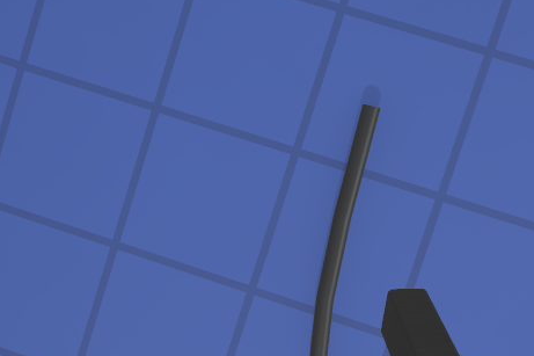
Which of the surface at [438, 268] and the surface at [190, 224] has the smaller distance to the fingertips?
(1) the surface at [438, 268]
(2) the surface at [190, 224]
(2)
